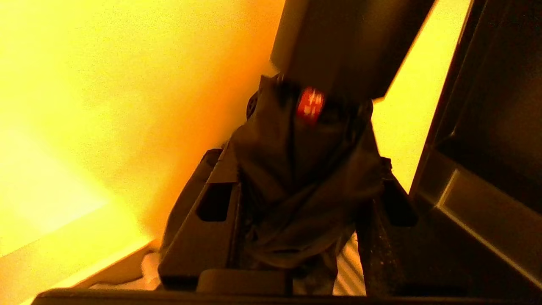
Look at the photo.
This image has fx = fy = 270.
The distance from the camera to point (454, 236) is twenty-six inches.
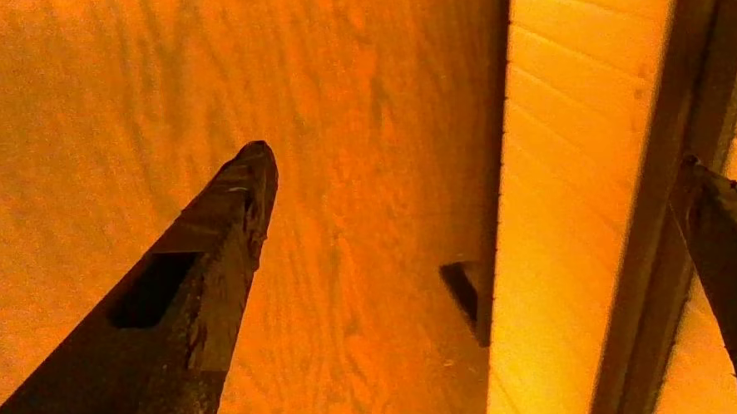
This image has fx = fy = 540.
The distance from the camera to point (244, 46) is fifteen inches.
